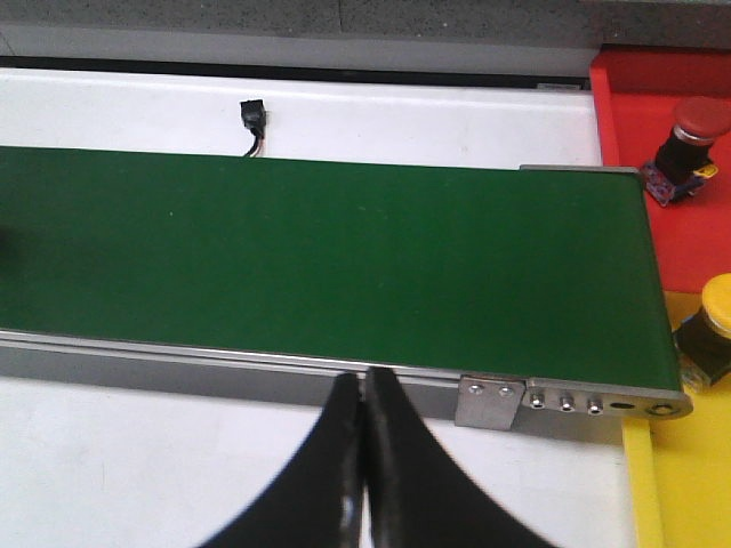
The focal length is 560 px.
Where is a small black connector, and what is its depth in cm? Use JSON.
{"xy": [252, 109], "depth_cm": 51.4}
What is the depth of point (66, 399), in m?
0.378
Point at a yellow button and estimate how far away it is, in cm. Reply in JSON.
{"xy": [716, 291], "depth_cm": 30.4}
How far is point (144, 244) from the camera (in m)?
0.358
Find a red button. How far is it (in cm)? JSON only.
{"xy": [704, 117], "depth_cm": 37.9}
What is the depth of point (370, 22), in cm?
48.4
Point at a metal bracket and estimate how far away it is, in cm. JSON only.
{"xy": [488, 400], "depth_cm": 30.8}
